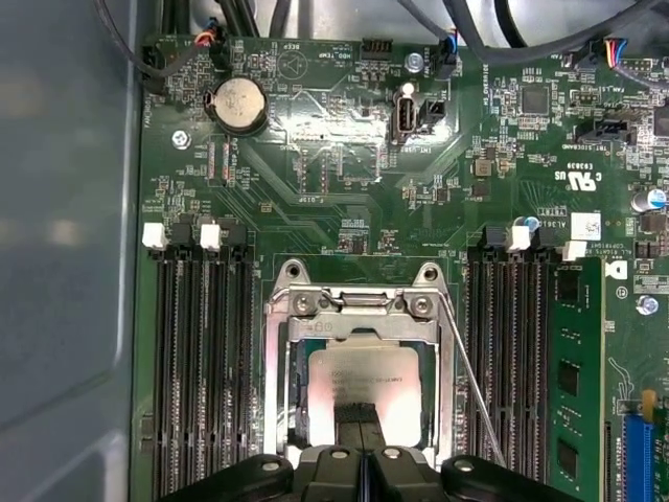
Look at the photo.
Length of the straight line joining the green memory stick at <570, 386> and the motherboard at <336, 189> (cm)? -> 11.6
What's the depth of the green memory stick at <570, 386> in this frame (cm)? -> 15.2
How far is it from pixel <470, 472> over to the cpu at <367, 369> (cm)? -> 6.1
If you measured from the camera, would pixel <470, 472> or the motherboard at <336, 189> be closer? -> pixel <470, 472>
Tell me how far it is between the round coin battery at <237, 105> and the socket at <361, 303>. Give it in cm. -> 9.2
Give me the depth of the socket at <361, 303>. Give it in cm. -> 16.2
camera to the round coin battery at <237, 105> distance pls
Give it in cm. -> 16.2
